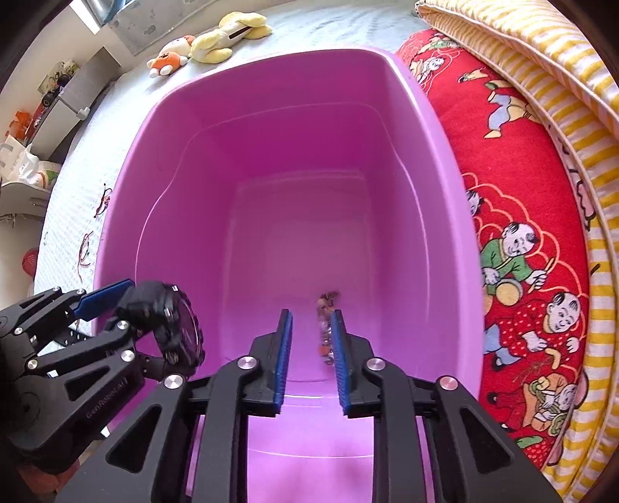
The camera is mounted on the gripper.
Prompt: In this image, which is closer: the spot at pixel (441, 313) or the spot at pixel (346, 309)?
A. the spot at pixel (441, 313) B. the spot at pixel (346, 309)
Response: A. the spot at pixel (441, 313)

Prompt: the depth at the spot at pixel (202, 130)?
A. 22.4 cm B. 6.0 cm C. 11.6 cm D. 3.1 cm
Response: A. 22.4 cm

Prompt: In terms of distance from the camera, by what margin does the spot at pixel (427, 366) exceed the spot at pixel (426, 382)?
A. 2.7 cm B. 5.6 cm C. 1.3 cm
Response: B. 5.6 cm

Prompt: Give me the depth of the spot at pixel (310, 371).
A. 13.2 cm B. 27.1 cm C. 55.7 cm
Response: B. 27.1 cm

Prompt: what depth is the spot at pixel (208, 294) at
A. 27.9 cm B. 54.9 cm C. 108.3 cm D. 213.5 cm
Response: A. 27.9 cm

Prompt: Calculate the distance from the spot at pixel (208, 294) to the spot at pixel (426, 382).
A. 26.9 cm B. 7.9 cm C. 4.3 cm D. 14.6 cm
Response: A. 26.9 cm

